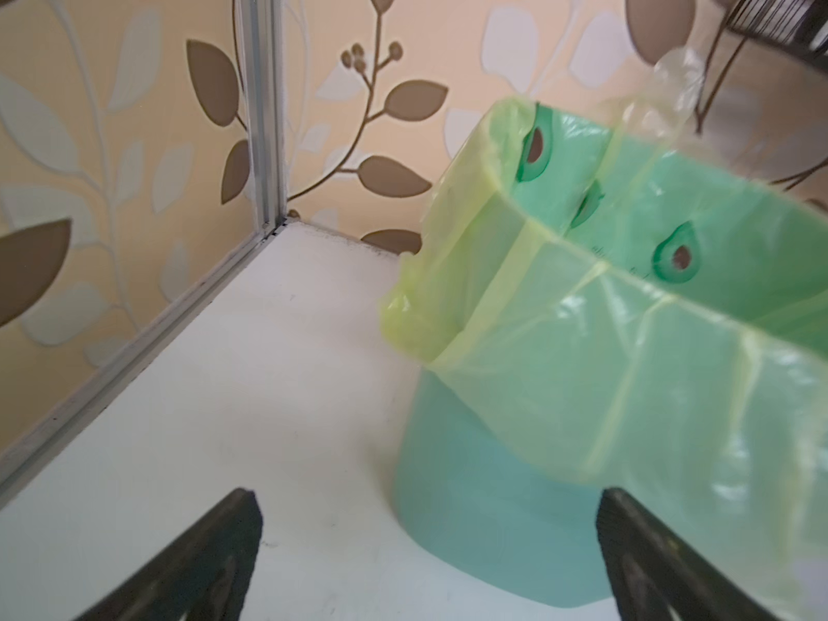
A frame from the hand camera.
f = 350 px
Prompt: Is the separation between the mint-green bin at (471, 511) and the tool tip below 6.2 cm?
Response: Nope.

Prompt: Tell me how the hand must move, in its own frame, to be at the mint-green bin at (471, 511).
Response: Right 2.5 cm, then down 10.9 cm, then forward 7.3 cm.

